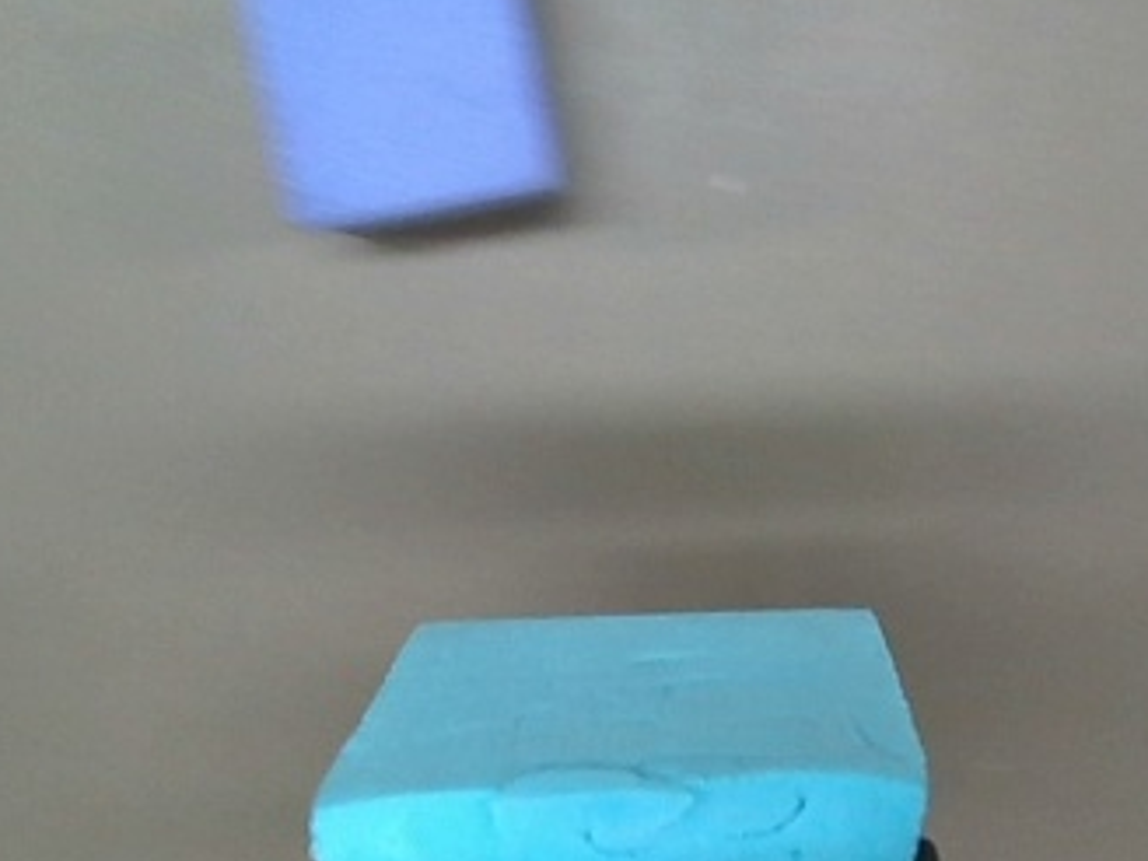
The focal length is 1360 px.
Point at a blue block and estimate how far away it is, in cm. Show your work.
Position in the image: (397, 54)
Edge pixels: (263, 105), (538, 49)
Size in the image = √((538 - 263)² + (105 - 49)²) = 281 px
Actual size ≈ 6.1 cm
Distance = focal length × actual size / size in the image = 1360 × 6.1 / 281 = 29.5 cm
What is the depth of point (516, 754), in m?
0.134
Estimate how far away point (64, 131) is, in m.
0.345
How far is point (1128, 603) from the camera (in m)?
0.379
